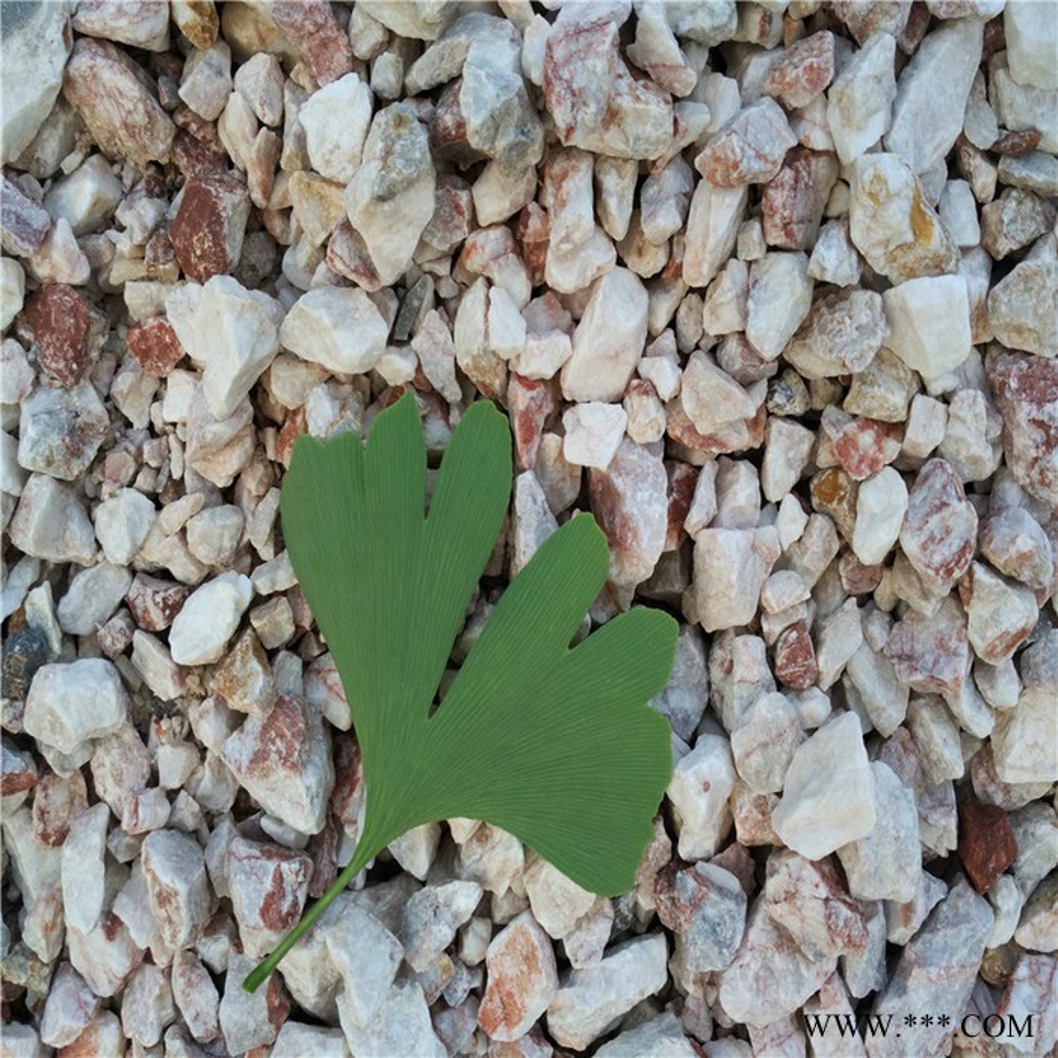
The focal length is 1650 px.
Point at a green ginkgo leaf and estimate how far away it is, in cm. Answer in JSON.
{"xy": [508, 686], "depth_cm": 24.4}
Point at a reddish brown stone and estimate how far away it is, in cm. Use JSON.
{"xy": [117, 103], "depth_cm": 25.3}
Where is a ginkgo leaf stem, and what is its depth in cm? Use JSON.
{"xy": [312, 916], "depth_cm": 24.2}
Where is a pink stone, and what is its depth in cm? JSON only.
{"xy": [632, 511], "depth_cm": 24.5}
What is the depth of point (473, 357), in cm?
24.7
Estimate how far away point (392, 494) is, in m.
0.25
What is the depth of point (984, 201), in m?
0.25
